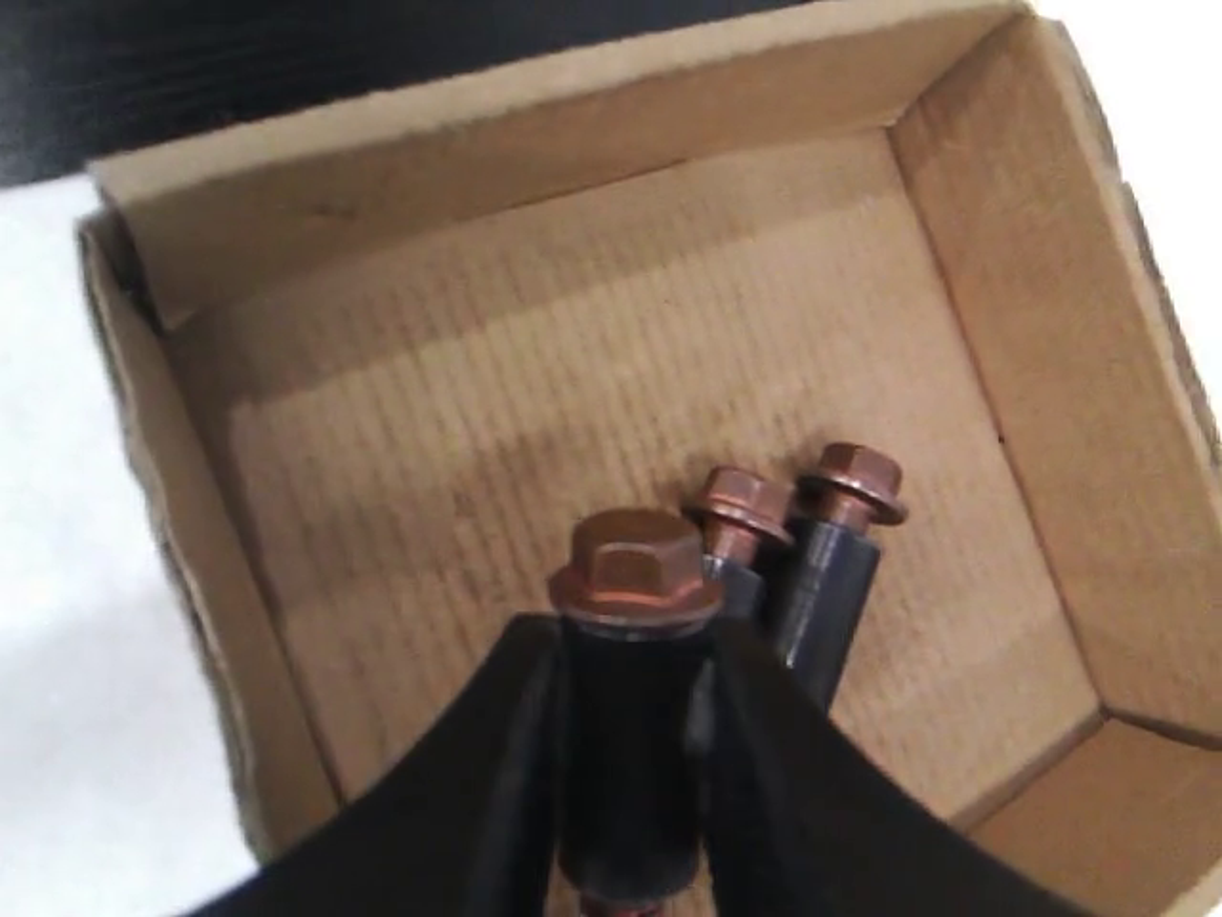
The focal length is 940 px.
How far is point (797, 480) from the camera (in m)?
0.166
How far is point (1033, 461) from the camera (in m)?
0.190
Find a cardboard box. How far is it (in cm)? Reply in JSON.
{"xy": [422, 325], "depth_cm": 15.4}
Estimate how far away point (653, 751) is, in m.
0.101
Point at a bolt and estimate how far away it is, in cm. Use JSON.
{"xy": [854, 482], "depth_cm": 16.1}
